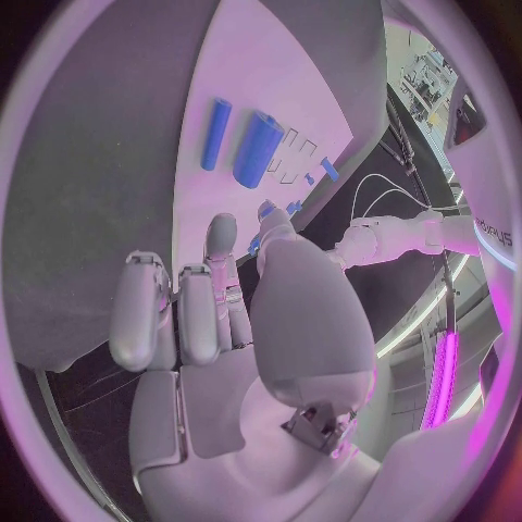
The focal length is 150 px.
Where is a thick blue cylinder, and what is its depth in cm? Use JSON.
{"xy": [263, 135], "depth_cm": 11.0}
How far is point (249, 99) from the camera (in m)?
0.098
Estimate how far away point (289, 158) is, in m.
0.179
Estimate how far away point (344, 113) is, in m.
0.179
